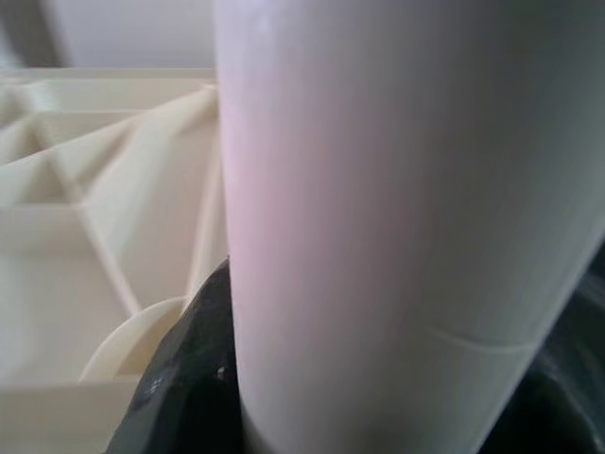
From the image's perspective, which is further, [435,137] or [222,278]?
[222,278]

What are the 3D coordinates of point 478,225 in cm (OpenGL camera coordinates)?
(2.1, 0.0, -4.5)

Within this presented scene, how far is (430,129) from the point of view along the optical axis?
0.04m

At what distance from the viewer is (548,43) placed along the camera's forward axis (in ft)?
0.12

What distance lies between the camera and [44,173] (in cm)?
26.4

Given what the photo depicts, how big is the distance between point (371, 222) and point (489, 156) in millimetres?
15

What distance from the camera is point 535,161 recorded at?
42 mm

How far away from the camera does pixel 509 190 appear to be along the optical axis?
0.04 m

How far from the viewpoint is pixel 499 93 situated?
0.04 m

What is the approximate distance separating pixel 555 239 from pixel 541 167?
12mm

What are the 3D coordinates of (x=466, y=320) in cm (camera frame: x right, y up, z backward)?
(2.2, -1.3, -5.2)

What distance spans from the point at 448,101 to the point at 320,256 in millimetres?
24

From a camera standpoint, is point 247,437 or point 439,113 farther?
point 247,437

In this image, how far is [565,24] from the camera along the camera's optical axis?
1.43 inches

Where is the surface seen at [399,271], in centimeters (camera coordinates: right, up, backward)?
(1.2, -0.6, -4.9)

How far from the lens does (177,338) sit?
2.37 inches

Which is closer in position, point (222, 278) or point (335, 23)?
point (335, 23)

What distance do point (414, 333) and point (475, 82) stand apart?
32 millimetres

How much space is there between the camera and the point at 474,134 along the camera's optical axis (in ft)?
0.13

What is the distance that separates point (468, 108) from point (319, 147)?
1.6 centimetres
